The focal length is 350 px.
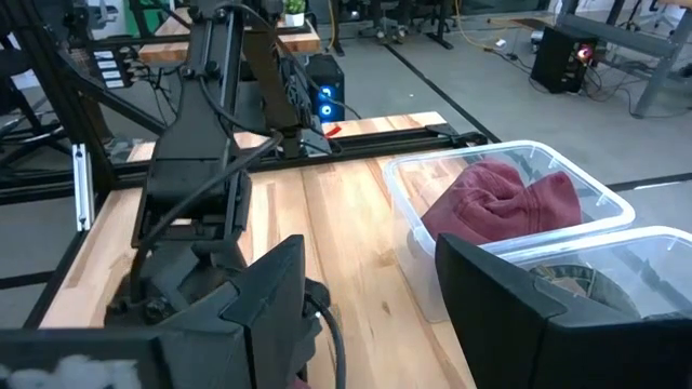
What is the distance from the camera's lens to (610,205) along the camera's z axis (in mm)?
426

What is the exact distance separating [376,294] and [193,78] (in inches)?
13.74

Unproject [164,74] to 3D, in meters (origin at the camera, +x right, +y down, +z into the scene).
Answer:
(-0.803, -0.528, 1.563)

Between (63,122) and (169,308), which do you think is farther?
(63,122)

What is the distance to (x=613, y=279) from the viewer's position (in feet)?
1.23

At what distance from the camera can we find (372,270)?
520 mm

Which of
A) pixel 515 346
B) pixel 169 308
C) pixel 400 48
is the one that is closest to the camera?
pixel 515 346

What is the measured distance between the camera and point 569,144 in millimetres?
2451

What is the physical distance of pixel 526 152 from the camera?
1.697ft

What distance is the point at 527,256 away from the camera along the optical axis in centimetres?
33.9

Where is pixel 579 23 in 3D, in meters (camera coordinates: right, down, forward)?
(2.166, -1.559, 3.212)

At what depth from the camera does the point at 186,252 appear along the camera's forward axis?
0.835 feet

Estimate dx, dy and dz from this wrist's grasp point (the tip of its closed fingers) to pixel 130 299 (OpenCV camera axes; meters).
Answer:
(-0.146, 0.050, 0.112)

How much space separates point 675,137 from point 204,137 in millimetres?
3335

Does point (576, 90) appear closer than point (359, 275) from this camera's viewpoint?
No

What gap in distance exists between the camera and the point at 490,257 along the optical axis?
86 millimetres

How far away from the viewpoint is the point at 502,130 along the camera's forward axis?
8.628 ft

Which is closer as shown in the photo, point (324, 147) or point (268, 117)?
point (268, 117)

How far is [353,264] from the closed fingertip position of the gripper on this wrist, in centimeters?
43.1

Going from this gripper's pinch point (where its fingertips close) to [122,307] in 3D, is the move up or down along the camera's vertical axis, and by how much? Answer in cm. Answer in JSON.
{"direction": "down", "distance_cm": 5.4}

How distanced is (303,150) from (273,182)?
9.8 centimetres

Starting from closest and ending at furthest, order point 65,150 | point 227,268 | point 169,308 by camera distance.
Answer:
point 169,308
point 227,268
point 65,150

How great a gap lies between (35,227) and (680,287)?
243.7cm

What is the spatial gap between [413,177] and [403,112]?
2486 mm

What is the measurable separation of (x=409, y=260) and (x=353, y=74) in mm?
3466

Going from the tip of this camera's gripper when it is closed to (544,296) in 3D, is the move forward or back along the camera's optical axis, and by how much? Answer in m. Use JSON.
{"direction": "back", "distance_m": 0.043}

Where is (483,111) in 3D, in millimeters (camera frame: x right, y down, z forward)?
(1150, -662, 2894)
